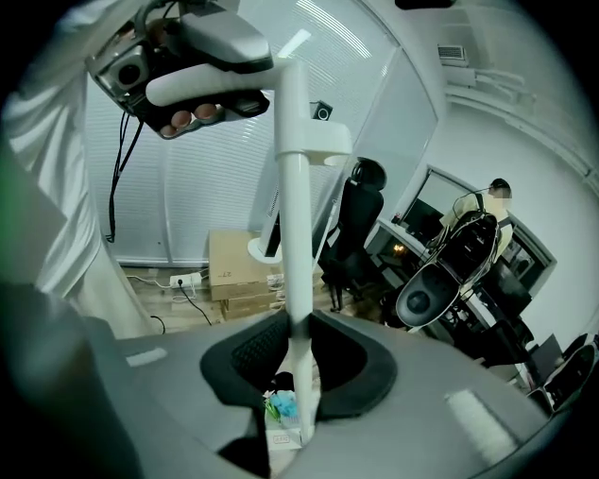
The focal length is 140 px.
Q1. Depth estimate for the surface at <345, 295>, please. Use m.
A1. The camera is separated from the surface at <345, 295> by 1.418m.

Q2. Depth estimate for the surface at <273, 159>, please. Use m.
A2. The camera is separated from the surface at <273, 159> by 0.835m.

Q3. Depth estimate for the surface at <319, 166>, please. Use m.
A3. The camera is separated from the surface at <319, 166> by 0.993m.

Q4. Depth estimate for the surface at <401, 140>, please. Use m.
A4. The camera is separated from the surface at <401, 140> by 1.124m.

